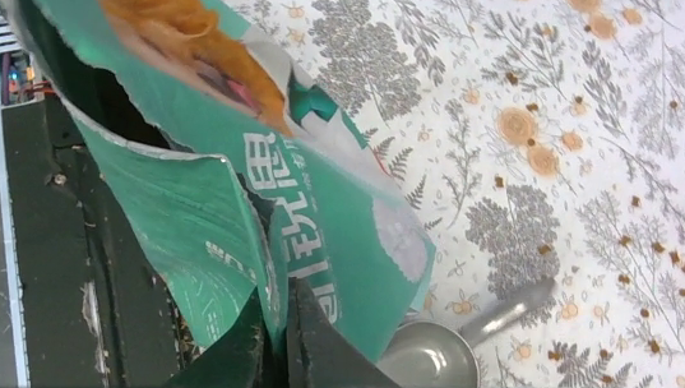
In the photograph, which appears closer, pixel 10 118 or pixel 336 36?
pixel 10 118

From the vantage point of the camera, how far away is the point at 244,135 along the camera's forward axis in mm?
182

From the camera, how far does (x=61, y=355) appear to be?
41.8cm

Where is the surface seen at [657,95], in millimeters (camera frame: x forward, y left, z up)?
(597, -318, 100)

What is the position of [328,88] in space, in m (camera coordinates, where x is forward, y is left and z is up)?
(0.540, 0.015, 0.101)

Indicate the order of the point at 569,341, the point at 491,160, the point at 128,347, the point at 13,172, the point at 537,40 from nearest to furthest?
the point at 128,347
the point at 13,172
the point at 569,341
the point at 491,160
the point at 537,40

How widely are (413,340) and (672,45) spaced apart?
1.410 ft

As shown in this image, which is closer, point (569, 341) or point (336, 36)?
point (569, 341)

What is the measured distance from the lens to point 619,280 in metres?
0.521

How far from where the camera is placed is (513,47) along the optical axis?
0.590 m

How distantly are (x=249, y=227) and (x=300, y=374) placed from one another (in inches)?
2.14

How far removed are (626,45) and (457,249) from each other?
30.2cm

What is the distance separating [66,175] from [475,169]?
374 mm

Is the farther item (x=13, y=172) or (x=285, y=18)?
(x=285, y=18)

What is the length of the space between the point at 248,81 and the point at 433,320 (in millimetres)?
295

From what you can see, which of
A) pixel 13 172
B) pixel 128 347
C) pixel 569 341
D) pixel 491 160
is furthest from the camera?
pixel 491 160

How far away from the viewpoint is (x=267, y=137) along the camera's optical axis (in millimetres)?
187

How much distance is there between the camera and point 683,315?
0.519 meters

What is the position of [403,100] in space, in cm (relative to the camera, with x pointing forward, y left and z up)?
(55.0, -5.8, 9.0)

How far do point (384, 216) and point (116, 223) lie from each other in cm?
31.5

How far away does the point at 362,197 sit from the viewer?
0.742 feet

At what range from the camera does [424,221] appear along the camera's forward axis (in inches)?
20.07

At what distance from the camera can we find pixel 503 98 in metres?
0.567
